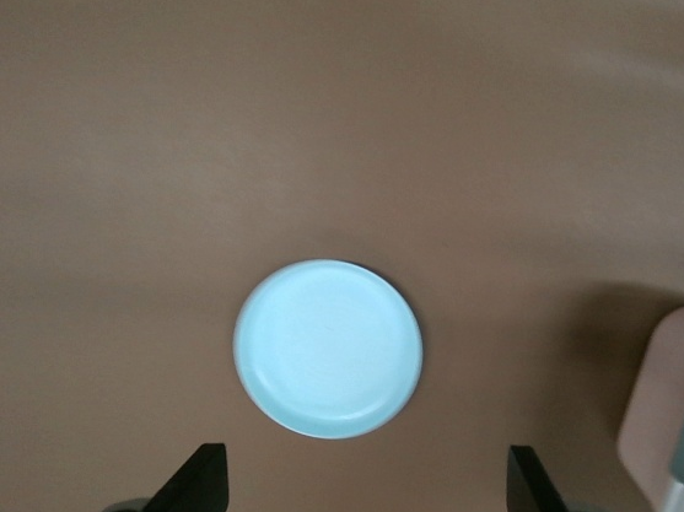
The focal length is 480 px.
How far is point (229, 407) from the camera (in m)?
0.507
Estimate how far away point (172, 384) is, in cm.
50.3
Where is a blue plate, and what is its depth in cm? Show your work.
Pixel: (328, 345)
Edges: (235, 349), (421, 349)
Size in pixels = 421 - 235 = 186 px
Real size ~ 18.8 cm
Depth = focal length * real size / size in pixels = 480 * 18.8 / 186 = 48.5 cm
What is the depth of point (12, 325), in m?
0.493
